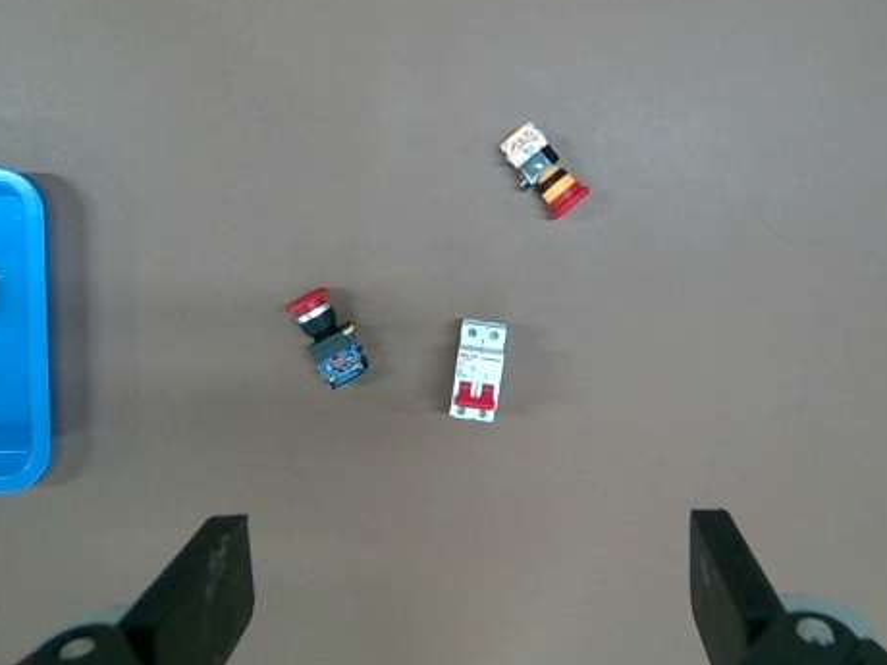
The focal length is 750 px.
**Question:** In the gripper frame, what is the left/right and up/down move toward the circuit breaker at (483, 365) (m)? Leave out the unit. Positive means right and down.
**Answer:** (-0.013, 0.072)

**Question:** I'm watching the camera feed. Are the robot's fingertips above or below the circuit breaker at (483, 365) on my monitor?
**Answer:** below

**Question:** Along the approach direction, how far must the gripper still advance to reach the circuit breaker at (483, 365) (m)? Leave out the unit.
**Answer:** 0.401

